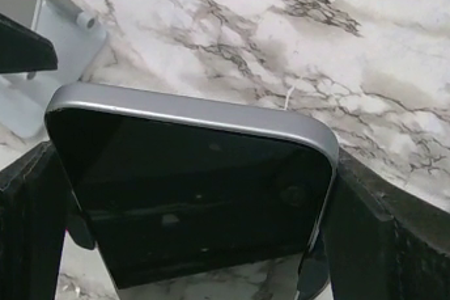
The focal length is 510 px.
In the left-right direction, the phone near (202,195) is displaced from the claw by 0.3 cm right.
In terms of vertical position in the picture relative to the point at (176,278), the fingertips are further up.
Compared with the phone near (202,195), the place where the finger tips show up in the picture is higher.
